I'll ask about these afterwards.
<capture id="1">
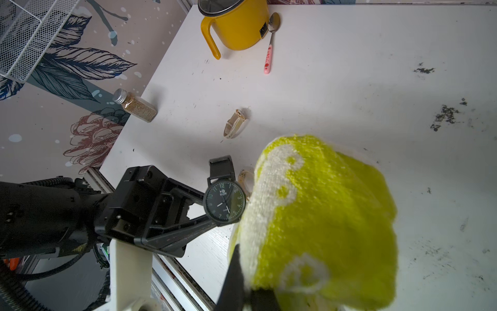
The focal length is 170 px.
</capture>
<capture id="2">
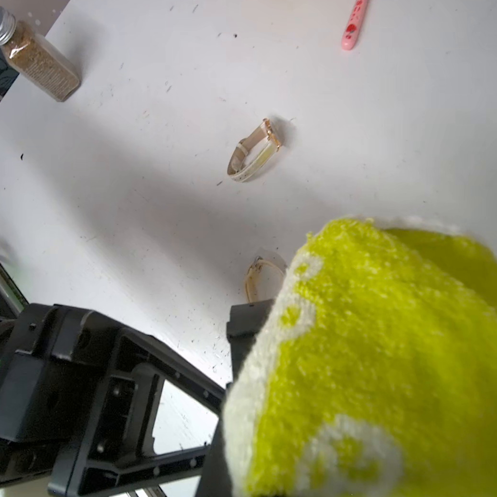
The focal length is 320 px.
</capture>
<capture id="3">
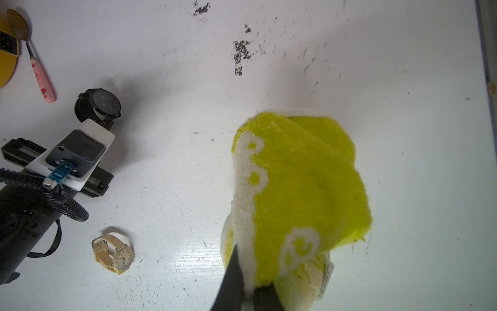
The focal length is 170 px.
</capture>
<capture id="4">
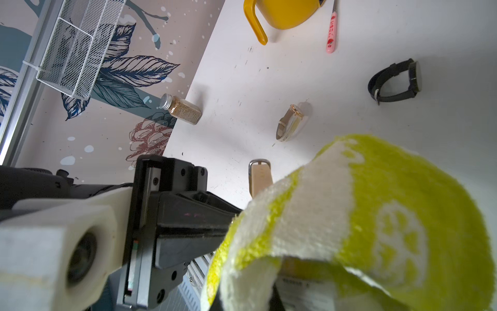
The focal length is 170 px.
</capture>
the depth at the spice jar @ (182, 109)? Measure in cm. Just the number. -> 52.2
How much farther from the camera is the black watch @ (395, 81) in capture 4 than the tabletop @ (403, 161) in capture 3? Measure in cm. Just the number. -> 5.7
